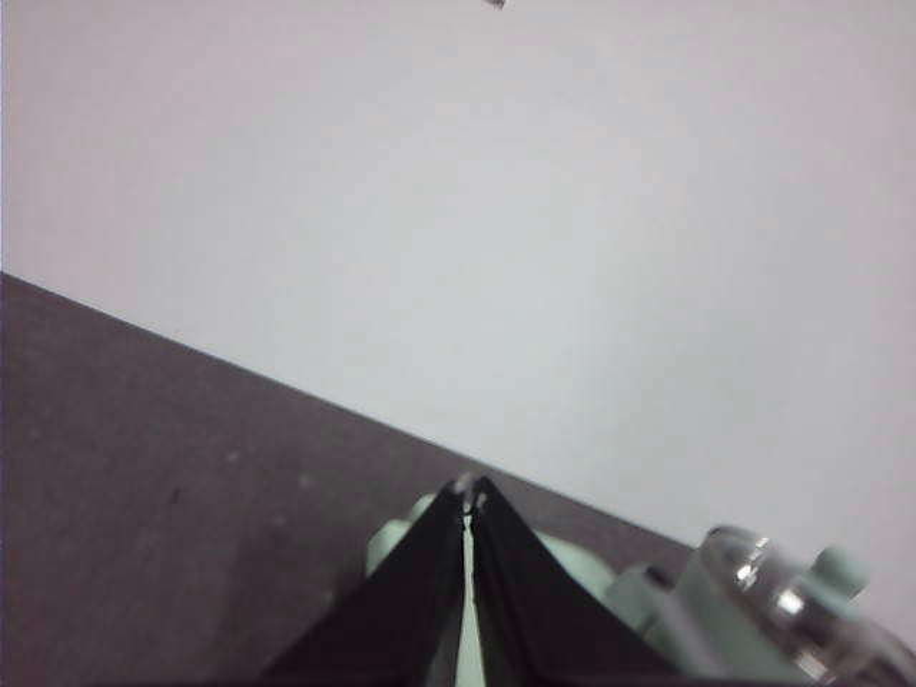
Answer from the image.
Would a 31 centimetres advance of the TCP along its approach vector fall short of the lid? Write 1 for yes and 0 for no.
0

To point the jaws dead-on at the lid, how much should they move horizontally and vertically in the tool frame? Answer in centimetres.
21.8 centimetres right, 24.1 centimetres down

